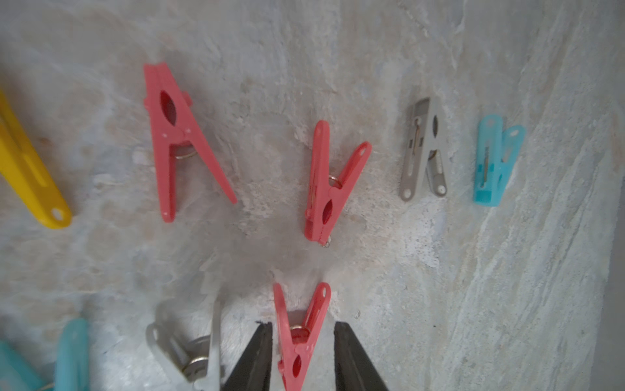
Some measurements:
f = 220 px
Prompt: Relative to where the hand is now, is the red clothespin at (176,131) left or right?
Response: I'd say left.

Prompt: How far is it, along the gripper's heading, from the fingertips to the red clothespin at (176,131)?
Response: 2.5 centimetres along the approach axis.

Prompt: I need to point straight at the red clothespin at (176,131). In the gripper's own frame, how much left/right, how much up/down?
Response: Shift 4.9 centimetres to the left and 7.5 centimetres up.

